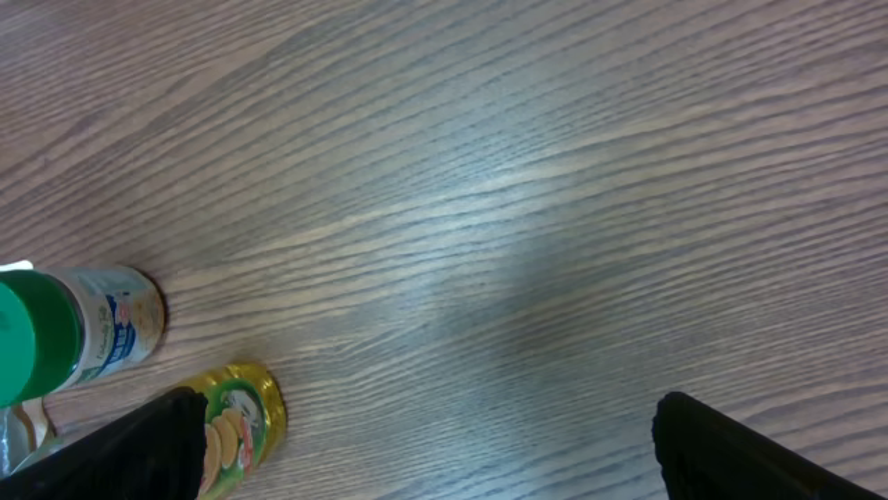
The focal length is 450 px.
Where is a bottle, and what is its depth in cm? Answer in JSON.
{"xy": [81, 314], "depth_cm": 22.9}
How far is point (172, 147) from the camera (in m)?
0.287
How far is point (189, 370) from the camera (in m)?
0.288
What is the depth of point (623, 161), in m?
0.250
